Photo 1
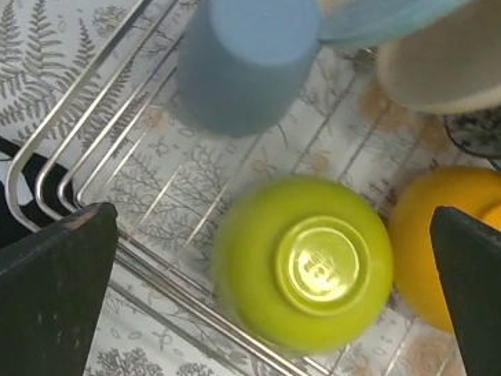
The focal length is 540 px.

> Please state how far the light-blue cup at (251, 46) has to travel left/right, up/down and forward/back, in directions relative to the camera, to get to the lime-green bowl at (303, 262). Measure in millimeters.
right by 25 mm, down by 104 mm, forward by 37 mm
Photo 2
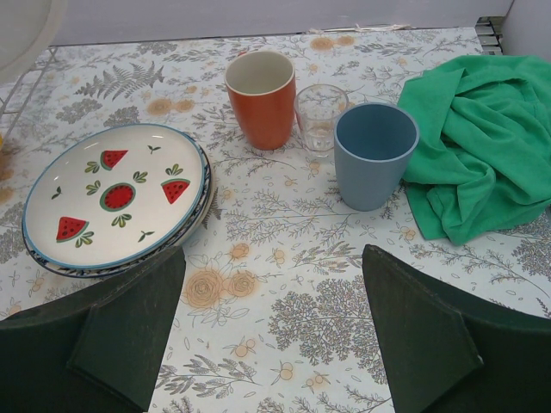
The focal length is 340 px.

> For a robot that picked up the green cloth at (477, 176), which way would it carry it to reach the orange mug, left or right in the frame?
left
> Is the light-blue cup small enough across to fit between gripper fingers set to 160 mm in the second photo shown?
yep
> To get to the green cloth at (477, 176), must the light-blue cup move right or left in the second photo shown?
right
